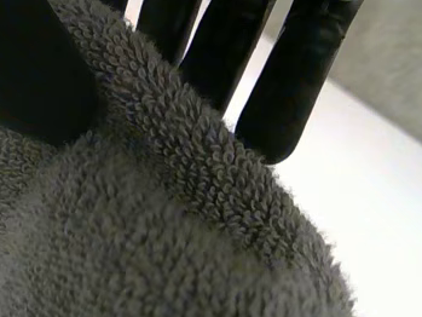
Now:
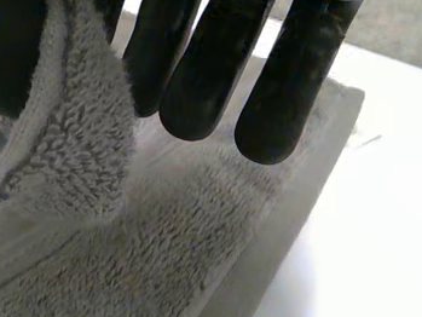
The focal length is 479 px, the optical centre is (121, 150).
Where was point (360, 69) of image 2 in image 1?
out of view
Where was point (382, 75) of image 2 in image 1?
out of view
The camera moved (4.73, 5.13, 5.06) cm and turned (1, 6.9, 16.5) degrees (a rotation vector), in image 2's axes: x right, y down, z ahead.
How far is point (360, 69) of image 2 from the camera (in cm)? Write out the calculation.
In image 1: out of view, so can't triangulate
Estimated depth ≈ 51.8 cm
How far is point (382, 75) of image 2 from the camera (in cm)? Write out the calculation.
In image 1: out of view, so can't triangulate
Estimated depth ≈ 51.0 cm
